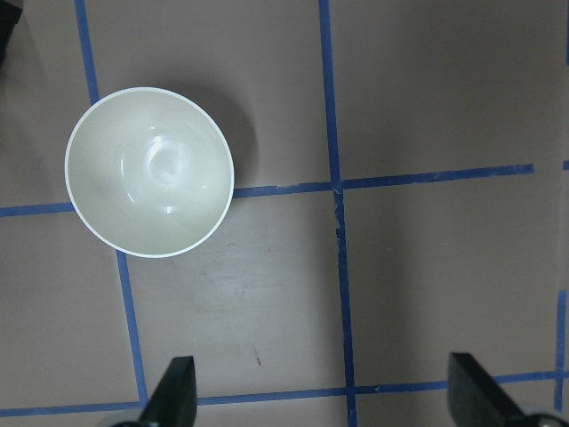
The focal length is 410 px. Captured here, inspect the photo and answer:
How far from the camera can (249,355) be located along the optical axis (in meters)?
0.47

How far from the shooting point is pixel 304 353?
0.47m

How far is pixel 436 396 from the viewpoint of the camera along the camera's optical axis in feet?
1.56

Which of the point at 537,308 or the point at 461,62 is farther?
the point at 537,308

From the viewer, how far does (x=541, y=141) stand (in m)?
0.43

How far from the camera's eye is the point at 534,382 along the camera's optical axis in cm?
47.3

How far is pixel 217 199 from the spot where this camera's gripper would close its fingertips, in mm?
273

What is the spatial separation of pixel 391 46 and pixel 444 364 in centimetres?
35.1

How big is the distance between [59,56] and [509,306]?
546 mm

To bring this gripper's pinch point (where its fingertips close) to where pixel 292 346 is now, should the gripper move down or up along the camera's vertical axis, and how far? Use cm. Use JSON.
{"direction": "down", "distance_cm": 9.1}

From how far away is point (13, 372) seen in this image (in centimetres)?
47.5

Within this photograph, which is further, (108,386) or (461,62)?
(108,386)

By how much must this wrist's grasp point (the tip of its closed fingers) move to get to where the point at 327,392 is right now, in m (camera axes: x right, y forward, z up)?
(0.035, 0.316, -0.148)

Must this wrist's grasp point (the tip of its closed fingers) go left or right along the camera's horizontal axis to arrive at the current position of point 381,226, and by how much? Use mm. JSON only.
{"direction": "right", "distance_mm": 90}

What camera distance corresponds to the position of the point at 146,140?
424 mm

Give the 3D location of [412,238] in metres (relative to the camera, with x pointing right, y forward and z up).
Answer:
(0.136, 0.445, -0.026)

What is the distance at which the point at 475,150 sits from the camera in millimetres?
428

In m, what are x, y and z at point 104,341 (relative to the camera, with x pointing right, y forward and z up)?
(-0.207, 0.467, -0.143)

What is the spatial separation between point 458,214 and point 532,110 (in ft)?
0.42

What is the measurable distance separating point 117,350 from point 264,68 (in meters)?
0.35

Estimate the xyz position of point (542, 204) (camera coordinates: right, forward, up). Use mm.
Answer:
(272, 437, 12)

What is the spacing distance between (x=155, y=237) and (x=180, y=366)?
0.29m

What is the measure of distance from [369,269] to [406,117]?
164 mm

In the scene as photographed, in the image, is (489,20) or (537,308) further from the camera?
(537,308)

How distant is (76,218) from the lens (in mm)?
445
